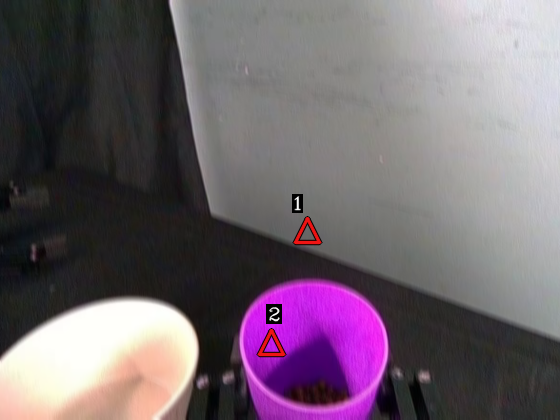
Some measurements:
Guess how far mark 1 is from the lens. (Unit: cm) 89.5cm
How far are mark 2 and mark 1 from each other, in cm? 73.5cm
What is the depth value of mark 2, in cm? 16.3cm
